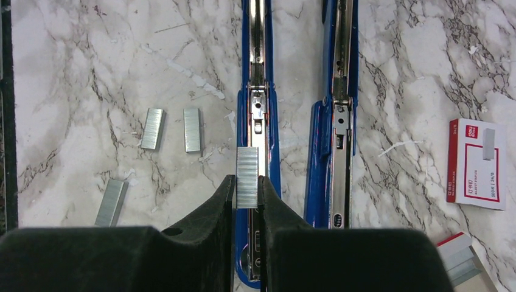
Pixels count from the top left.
Query: What length does the silver staple strip at (246, 152) have? Answer in a sentence.
Result: I make the silver staple strip at (246, 152) about 3.4 centimetres.
Query: How wide should I open the fingers to get around the silver staple strip at (246, 152)? Answer in a sentence.
Result: I'd put it at 1.1 centimetres.
Query: what is distance of the silver staple strip at (246, 152) to the camera
Answer in a sentence.
Result: It's 15.0 centimetres away.
Query: camera to the box at (477, 137) distance pls
Tell me briefly.
Result: Approximately 20.9 centimetres.
Query: Estimate the real-world distance between the box at (477, 137) and the silver staple strip at (246, 152). Tell me briefly.
Result: Just about 19.2 centimetres.
